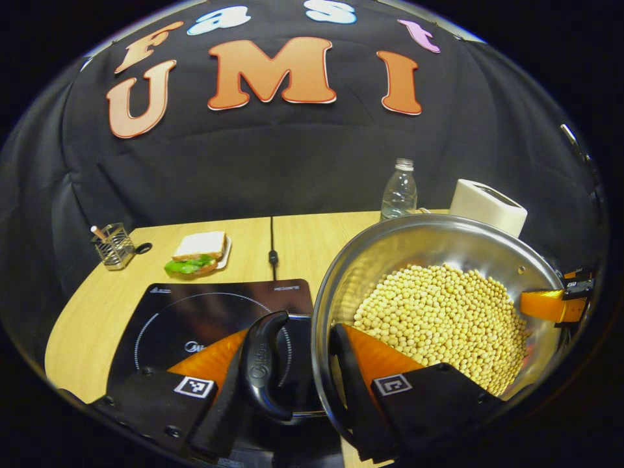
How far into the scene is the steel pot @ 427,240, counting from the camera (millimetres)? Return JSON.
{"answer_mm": 212}

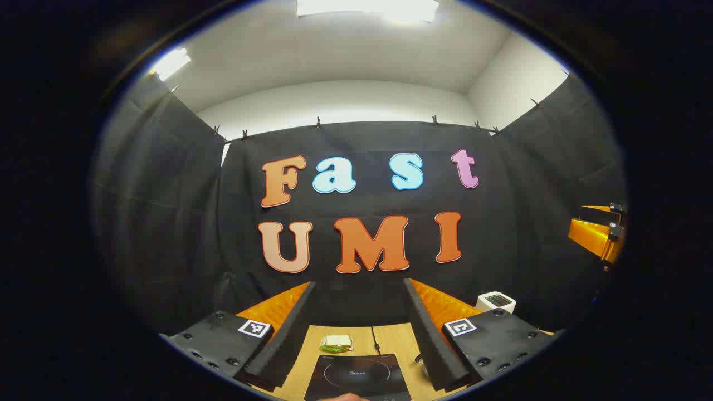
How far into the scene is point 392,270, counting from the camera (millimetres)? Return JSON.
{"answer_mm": 814}

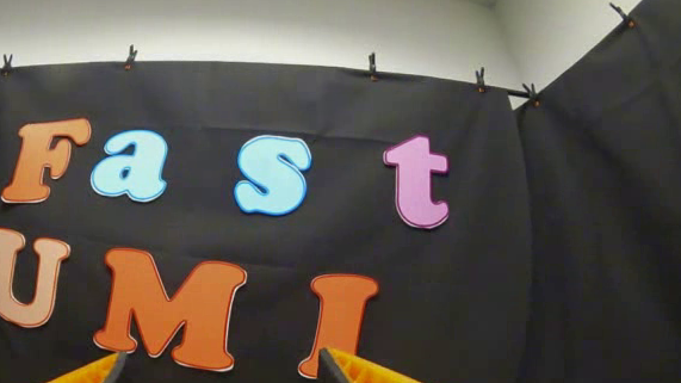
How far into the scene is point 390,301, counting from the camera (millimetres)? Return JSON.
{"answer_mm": 810}

